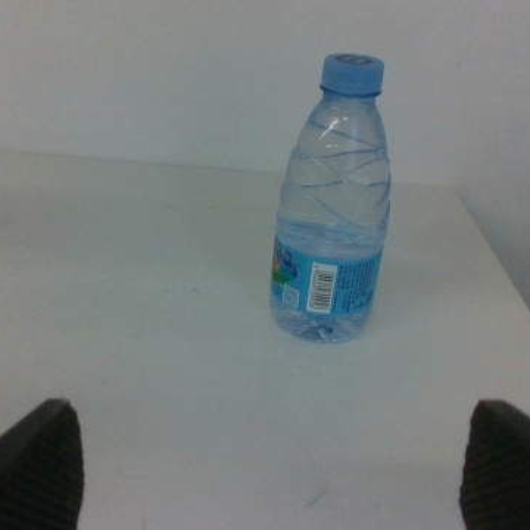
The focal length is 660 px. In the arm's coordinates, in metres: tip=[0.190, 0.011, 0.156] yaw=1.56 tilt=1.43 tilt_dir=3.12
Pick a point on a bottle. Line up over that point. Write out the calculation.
Bottle: at (333, 214)
Where the gripper would land: below the picture
Offset right in the picture ≈ 0.049 m
Offset up in the picture ≈ 0.253 m
Picture right, in the arm's axes = (cos(yaw), sin(yaw)) = (cos(1.56), sin(1.56)) = (0.011, 1.000)
Picture up, in the arm's axes = (-sin(yaw), cos(yaw)) = (-1.000, 0.011)
Move = offset right · picture right + offset up · picture up = 0.049 · (0.011, 1.000) + 0.253 · (-1.000, 0.011) = (-0.252, 0.052) m
Target = tip + move = (0.190, 0.011) + (-0.252, 0.052) = (-0.062, 0.063) m
Distance to move = √((-0.252)² + 0.052²) = 0.257 m
Lined up already (within 0.02 m)? 0.257 ≥ 0.02, so no
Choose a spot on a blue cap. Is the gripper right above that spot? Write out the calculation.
Blue cap: at (352, 72)
Where the gripper would land: below the picture
Offset right in the picture ≈ 0.050 m
Offset up in the picture ≈ 0.266 m
Picture right, in the arm's axes = (cos(yaw), sin(yaw)) = (cos(1.56), sin(1.56)) = (0.011, 1.000)
Picture up, in the arm's axes = (-sin(yaw), cos(yaw)) = (-1.000, 0.011)
Move = offset right · picture right + offset up · picture up = 0.050 · (0.011, 1.000) + 0.266 · (-1.000, 0.011) = (-0.265, 0.053) m
Target = tip + move = (0.190, 0.011) + (-0.265, 0.053) = (-0.075, 0.064) m
Distance to move = √((-0.265)² + 0.053²) = 0.270 m
Lined up (within 0.02 m)? 0.270 ≥ 0.02, so no
